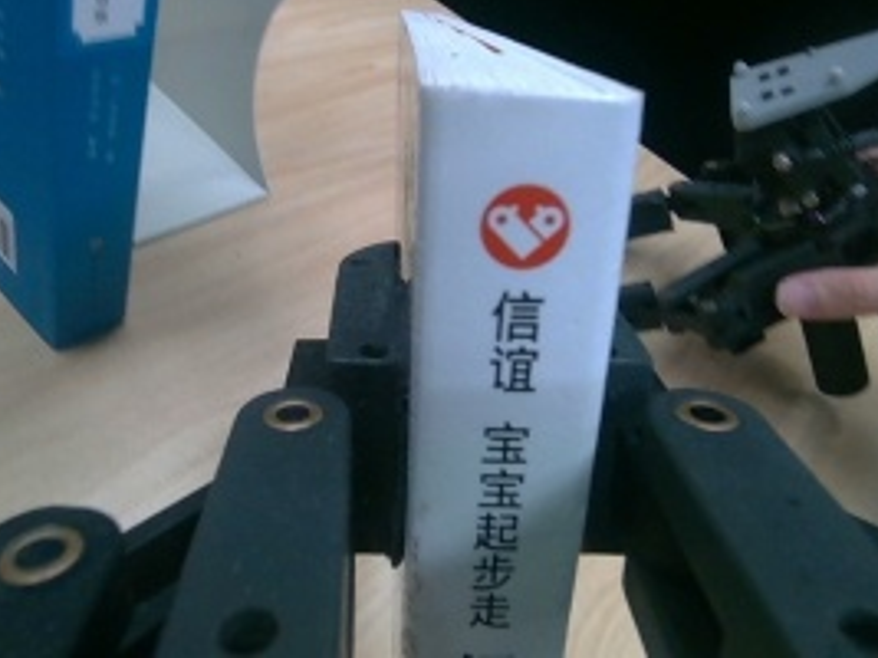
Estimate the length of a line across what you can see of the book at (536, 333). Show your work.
True size: about 1.9 cm
Edges: (412, 333), (609, 333)
Size in the image = 609 - 412 = 197 px
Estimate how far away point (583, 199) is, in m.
0.064
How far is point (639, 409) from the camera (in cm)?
7.8
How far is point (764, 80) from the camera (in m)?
0.296
